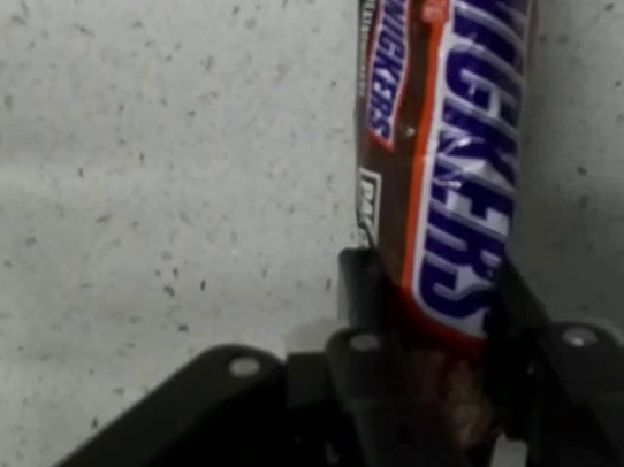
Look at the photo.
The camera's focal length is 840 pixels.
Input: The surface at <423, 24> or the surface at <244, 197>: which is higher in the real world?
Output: surface at <423, 24>
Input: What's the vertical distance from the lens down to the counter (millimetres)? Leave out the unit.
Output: 195
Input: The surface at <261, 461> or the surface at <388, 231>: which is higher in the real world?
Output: surface at <261, 461>
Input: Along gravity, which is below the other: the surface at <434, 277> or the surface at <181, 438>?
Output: surface at <434, 277>
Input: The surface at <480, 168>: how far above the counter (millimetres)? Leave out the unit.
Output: 55
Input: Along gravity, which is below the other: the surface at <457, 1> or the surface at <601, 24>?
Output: surface at <601, 24>
